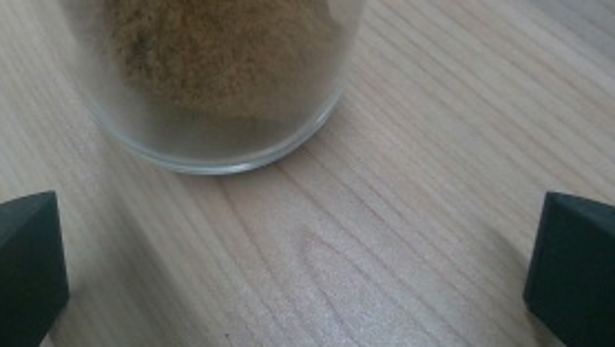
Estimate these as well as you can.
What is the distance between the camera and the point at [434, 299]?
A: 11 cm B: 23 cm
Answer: A: 11 cm
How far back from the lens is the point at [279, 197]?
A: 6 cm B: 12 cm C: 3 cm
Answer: B: 12 cm
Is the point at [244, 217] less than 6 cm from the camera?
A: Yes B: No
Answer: B: No
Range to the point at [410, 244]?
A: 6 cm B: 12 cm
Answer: B: 12 cm
